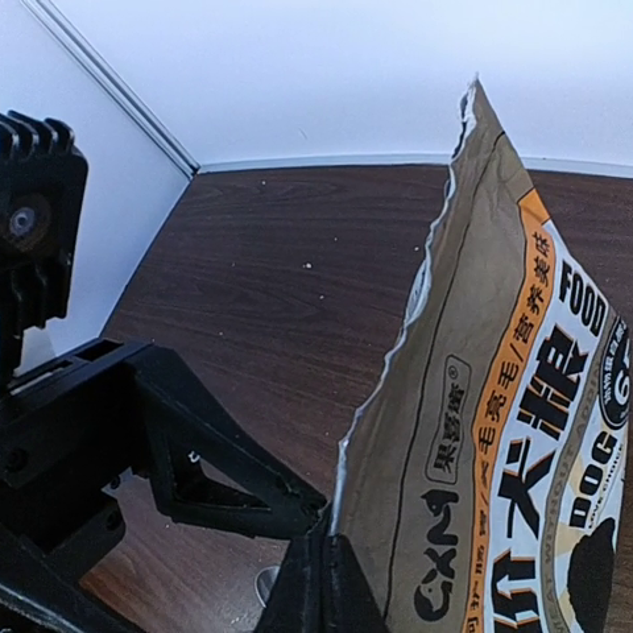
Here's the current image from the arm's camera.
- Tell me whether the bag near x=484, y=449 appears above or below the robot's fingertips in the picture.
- In the picture, the bag near x=484, y=449 is above the robot's fingertips.
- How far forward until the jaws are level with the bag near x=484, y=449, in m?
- Approx. 0.040 m.
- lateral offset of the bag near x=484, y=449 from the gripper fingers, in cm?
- From here, 5.2 cm to the right.
